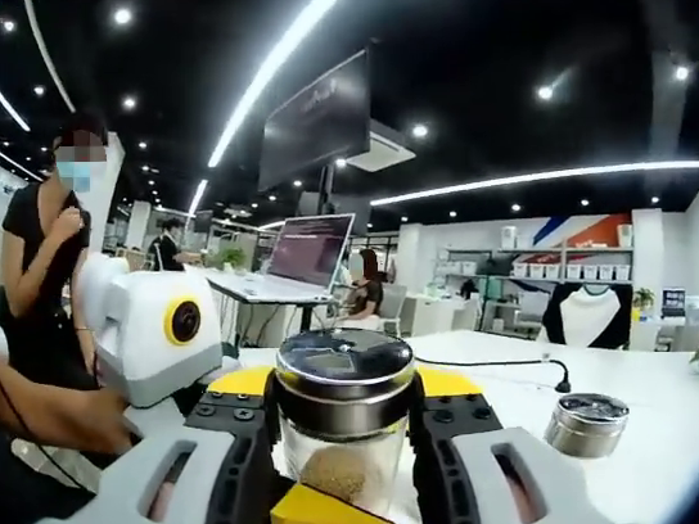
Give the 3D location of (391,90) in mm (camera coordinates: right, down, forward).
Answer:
(462, -1845, 2487)

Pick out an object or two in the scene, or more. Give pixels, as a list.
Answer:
- table (668, 416)
- cable (501, 362)

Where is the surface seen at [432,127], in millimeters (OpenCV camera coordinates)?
(1061, -1690, 3027)

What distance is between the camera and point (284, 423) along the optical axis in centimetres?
9.5

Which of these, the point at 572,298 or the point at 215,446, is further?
the point at 572,298

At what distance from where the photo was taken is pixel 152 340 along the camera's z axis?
0.323ft

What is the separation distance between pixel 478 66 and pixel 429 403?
283.7 cm

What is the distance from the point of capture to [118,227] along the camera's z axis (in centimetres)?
453.1

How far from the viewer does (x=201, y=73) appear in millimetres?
2217

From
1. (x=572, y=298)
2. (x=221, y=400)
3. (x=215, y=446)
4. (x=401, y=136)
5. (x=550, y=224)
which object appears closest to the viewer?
(x=215, y=446)

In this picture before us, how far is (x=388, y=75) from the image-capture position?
224.8cm

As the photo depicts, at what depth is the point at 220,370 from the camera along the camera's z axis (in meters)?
0.15

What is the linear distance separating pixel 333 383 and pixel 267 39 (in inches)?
112.01

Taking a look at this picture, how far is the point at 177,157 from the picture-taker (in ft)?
14.37

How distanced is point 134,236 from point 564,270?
28.430 feet

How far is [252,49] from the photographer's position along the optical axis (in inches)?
76.61

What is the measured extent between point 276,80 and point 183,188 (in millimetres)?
4160

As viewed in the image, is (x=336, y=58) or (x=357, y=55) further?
(x=336, y=58)
